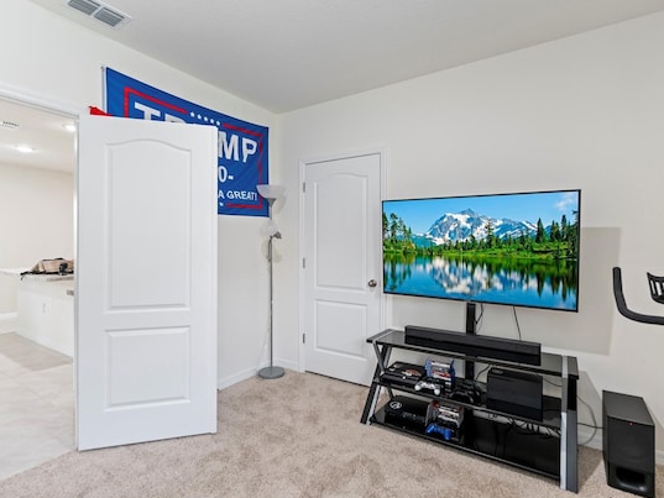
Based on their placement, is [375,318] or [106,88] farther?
[375,318]

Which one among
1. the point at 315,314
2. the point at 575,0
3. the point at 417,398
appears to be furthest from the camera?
the point at 315,314

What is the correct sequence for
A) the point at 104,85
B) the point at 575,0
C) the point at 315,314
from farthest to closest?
1. the point at 315,314
2. the point at 104,85
3. the point at 575,0

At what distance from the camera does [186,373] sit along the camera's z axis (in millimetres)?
2459

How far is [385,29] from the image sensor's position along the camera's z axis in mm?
2252

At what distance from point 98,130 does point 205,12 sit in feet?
3.16

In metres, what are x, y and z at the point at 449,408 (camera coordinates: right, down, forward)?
(0.81, 1.09, 2.48)

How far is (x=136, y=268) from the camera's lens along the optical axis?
234 centimetres

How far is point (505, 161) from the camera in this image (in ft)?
8.37

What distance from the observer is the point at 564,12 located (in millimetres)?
2064

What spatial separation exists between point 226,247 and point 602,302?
2.85 meters

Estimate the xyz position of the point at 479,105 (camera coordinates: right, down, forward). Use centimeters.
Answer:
(109, -106, 264)

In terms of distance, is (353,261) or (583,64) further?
(353,261)

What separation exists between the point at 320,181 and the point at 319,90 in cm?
80

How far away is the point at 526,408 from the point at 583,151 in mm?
1639

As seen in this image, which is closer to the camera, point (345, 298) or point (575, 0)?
point (575, 0)

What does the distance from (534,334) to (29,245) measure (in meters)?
7.53

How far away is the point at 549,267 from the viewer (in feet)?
7.01

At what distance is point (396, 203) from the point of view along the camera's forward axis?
109 inches

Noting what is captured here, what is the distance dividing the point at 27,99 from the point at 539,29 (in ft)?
10.1

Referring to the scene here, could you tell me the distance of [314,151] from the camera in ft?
11.4

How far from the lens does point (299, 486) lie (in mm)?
1922

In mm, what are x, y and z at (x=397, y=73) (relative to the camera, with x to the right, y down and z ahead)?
(521, -1391, 2836)
